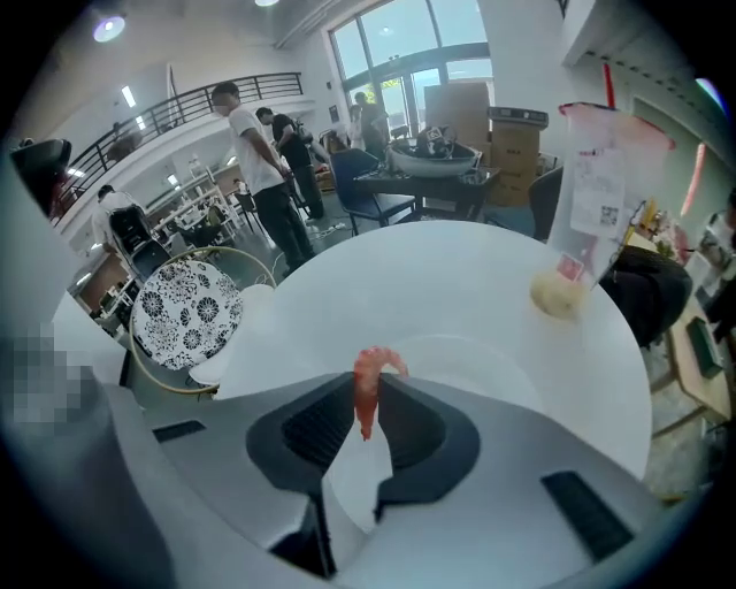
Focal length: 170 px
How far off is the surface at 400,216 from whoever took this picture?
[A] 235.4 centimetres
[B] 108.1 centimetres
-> B
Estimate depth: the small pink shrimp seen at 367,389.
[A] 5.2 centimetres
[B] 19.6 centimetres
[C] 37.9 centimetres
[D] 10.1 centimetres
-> D
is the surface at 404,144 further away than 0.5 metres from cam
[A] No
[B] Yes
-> B
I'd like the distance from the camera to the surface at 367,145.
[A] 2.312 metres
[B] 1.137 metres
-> A
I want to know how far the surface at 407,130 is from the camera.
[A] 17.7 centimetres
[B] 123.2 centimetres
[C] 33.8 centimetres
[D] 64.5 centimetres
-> D
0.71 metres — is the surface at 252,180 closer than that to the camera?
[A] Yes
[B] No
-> B
